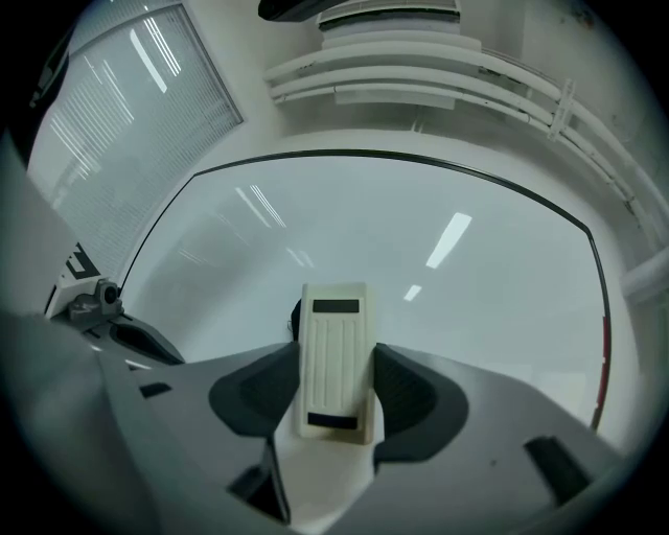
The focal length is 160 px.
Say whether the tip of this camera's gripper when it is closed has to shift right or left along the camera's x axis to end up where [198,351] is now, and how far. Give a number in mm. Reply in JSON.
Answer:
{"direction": "left", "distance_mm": 171}

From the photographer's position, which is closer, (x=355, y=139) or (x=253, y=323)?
(x=253, y=323)

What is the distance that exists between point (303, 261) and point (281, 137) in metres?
1.600

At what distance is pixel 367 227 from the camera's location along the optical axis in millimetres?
176

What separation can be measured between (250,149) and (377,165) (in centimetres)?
132.0

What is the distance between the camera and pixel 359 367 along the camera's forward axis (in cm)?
9.1

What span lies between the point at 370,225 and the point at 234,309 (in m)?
0.189

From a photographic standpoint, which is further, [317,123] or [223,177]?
[317,123]

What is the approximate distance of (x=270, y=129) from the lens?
1053mm

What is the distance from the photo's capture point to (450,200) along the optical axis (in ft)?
0.554

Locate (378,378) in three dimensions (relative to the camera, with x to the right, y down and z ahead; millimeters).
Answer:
(27, 70, 83)

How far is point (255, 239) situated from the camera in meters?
0.207

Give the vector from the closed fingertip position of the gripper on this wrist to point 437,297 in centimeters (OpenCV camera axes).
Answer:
(9.9, -2.5, 2.0)

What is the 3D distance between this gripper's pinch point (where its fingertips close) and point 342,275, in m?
0.067

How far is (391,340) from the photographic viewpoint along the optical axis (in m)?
0.120

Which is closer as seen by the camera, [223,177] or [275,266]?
[275,266]

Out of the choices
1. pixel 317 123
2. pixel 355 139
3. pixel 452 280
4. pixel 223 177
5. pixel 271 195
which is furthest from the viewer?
pixel 317 123

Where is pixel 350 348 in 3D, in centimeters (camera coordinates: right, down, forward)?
(1.0, 5.3, 9.5)

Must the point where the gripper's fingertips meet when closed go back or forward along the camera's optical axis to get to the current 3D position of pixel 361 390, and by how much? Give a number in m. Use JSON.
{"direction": "back", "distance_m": 0.022}

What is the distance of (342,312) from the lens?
10.1cm

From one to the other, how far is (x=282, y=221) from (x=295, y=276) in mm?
91

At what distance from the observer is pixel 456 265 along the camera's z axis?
134mm

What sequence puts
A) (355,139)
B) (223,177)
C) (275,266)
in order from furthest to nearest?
(355,139), (223,177), (275,266)

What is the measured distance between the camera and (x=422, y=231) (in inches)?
6.23

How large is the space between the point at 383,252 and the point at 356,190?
4.15 inches

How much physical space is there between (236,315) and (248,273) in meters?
0.053

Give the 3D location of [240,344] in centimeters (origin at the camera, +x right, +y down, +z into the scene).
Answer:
(-10.3, 8.5, 14.6)
